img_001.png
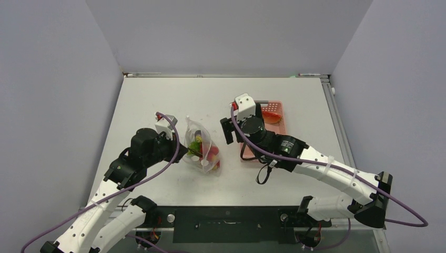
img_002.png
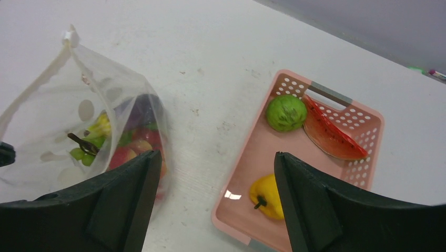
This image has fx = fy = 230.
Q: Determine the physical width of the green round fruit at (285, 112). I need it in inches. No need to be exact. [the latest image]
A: About 3 inches.
